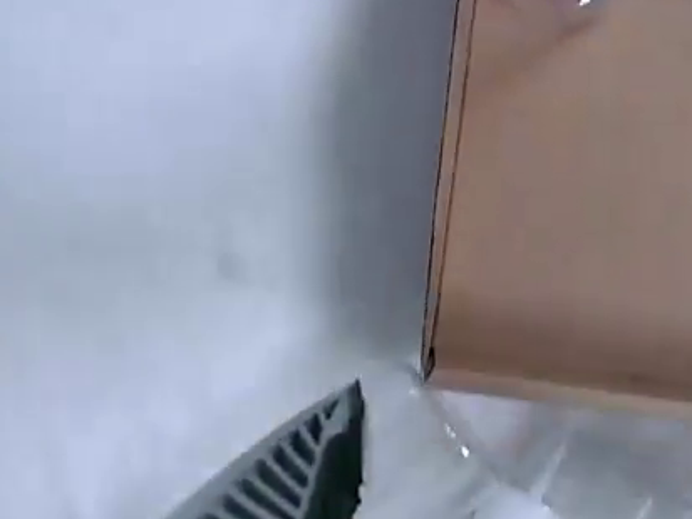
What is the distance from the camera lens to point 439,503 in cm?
21.1

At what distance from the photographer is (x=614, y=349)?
0.671 ft

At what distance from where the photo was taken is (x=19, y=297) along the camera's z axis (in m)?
0.227

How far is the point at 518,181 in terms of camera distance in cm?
20.8

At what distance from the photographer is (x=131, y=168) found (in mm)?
225

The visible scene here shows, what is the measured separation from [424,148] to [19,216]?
11.8 centimetres

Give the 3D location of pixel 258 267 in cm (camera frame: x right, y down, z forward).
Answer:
(-2.5, 0.2, 22.0)

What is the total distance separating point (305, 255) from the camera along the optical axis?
8.59 inches

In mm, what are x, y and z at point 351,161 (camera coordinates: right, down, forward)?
(2, -28, 218)

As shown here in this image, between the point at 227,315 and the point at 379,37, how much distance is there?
9.0cm

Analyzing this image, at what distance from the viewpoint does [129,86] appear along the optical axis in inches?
8.89

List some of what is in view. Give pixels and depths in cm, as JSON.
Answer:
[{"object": "box", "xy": [686, 178], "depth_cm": 20.2}]

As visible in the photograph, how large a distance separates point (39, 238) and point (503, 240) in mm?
133

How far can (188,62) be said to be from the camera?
0.224 m

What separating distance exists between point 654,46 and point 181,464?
6.95 inches
